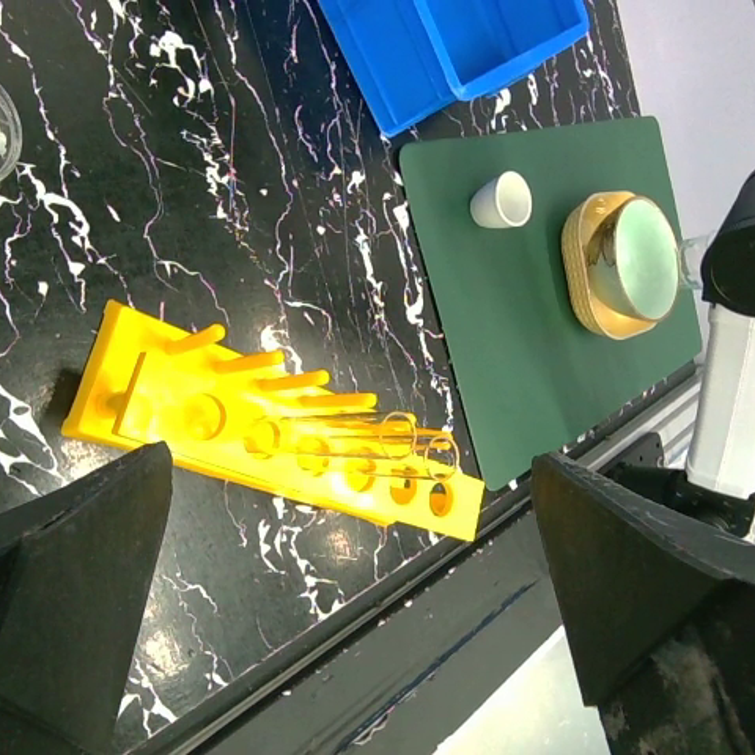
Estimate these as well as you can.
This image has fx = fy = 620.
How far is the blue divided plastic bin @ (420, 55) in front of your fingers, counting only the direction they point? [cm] 34.3 cm ahead.
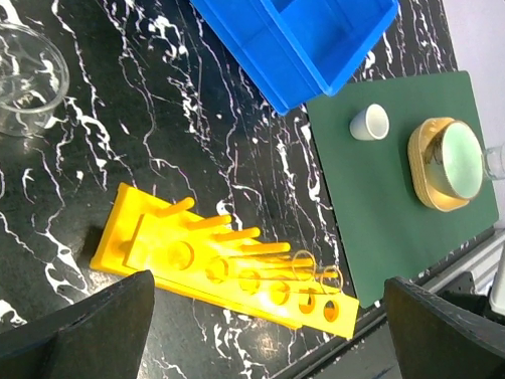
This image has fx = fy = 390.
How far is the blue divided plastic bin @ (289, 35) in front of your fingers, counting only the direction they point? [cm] 30.3 cm ahead.
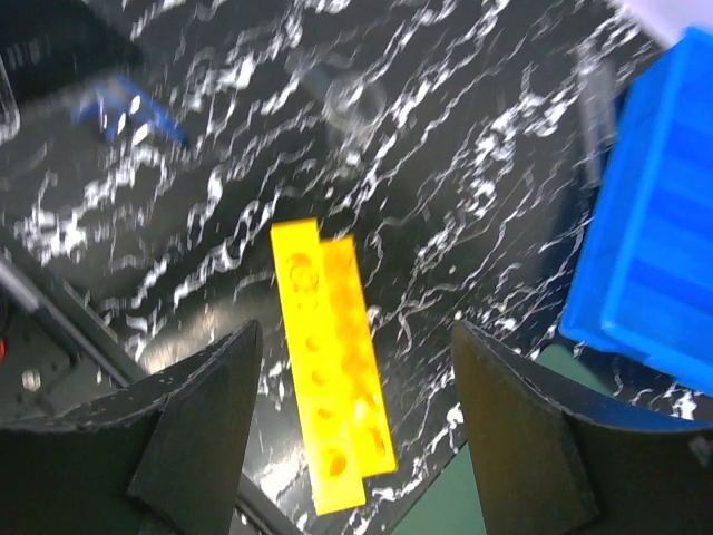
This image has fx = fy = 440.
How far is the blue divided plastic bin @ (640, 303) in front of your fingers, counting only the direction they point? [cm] 19.2 cm ahead.
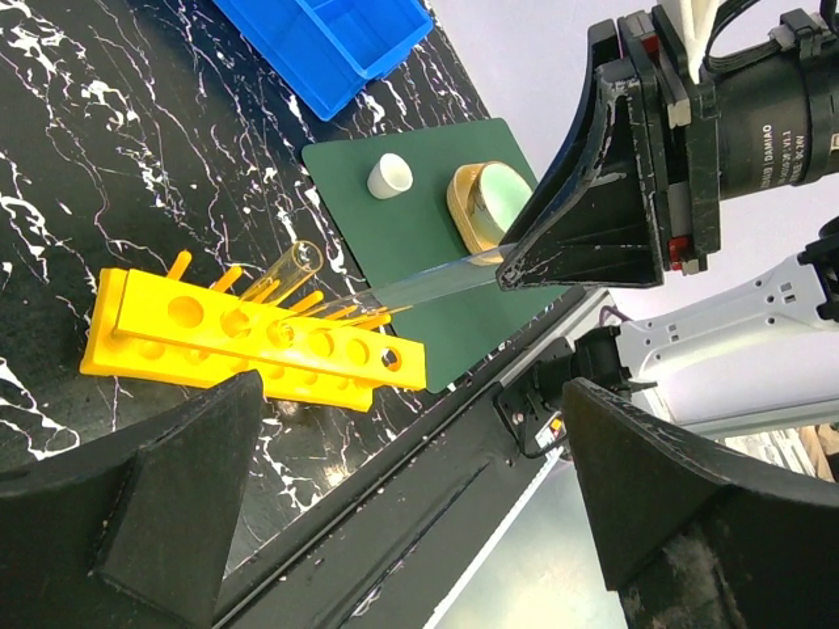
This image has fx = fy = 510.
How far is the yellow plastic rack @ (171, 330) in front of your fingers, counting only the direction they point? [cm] 10.7 cm ahead.
